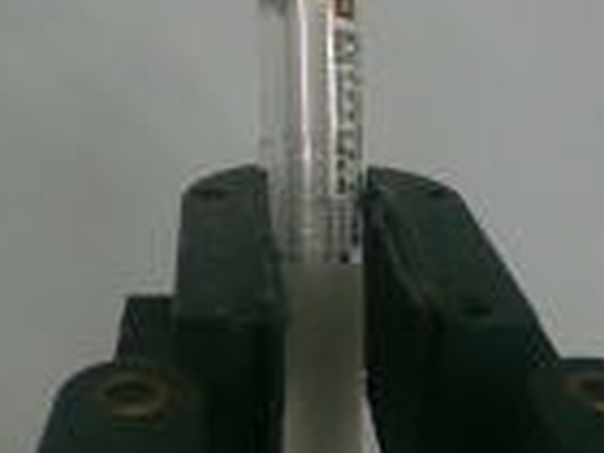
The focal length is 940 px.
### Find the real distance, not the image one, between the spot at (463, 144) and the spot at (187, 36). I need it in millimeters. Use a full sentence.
The spot at (187, 36) lies at a distance from the spot at (463, 144) of about 71 mm.

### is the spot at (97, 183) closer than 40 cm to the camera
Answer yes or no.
yes

